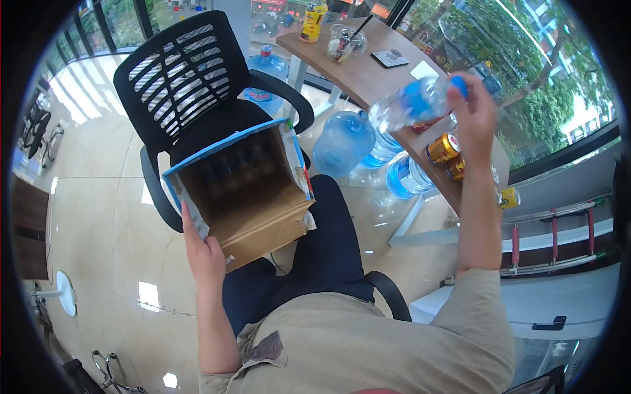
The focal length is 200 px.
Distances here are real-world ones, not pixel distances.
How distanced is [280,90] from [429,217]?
1482 millimetres

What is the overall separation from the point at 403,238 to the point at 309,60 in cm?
113.7

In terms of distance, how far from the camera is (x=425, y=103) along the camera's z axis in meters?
0.221

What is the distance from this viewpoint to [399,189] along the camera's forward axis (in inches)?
48.59

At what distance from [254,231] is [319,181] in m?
0.339

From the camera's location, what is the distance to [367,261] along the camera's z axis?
1.199 metres

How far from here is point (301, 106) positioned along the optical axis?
0.648m

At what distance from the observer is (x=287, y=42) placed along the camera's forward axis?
47.4cm

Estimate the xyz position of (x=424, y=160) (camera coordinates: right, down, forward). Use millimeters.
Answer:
(275, -104, 472)

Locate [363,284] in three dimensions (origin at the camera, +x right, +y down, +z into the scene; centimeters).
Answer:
(11.7, 23.0, 50.8)

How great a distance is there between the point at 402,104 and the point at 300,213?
0.278 m

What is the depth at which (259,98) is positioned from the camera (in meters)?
1.011

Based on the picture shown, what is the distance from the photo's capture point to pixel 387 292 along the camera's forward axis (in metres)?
0.492

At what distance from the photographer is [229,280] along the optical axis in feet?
1.631

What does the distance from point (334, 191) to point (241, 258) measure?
37.8 centimetres

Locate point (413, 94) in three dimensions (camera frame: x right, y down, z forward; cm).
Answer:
(12.9, -14.4, 22.9)

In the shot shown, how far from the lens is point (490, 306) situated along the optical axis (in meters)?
0.198

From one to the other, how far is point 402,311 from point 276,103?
1.181 m
